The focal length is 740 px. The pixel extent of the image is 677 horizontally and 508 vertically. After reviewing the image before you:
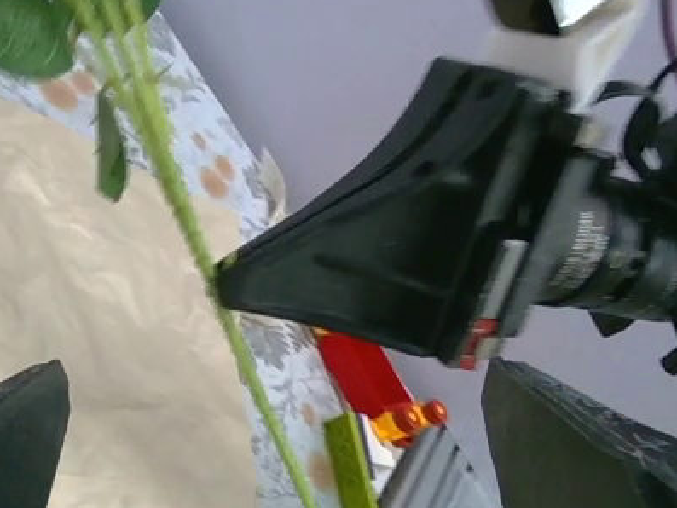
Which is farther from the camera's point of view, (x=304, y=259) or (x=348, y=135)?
(x=348, y=135)

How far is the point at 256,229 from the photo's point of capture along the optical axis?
0.770 metres

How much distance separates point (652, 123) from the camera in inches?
11.71

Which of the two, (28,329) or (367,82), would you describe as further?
(367,82)

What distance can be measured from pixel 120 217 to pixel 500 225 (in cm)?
42.3

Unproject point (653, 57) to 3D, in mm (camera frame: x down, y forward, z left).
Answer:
(-180, 699, -287)

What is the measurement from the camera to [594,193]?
0.275m

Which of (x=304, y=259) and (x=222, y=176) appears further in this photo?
(x=222, y=176)

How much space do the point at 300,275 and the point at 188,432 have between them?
0.336 meters

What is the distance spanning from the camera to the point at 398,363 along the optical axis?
0.892 meters

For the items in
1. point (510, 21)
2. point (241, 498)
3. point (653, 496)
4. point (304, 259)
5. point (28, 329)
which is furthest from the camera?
point (241, 498)

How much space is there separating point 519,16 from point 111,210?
1.368ft

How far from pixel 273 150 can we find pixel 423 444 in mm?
376

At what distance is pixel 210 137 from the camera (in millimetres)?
792

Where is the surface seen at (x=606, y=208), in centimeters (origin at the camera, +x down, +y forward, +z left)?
(-1.6, 27.8, -9.8)

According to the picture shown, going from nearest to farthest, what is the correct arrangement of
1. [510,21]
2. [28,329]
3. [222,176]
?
1. [510,21]
2. [28,329]
3. [222,176]

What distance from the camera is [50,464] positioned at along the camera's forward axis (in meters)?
0.132

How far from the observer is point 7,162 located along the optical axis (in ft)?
1.746

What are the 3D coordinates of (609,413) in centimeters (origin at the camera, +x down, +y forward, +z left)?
(2.4, 11.2, -4.0)

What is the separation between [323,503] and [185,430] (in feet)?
0.523

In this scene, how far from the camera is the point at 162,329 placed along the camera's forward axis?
22.64 inches

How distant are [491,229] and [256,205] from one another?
561 mm

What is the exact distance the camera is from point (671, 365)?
1.068 ft
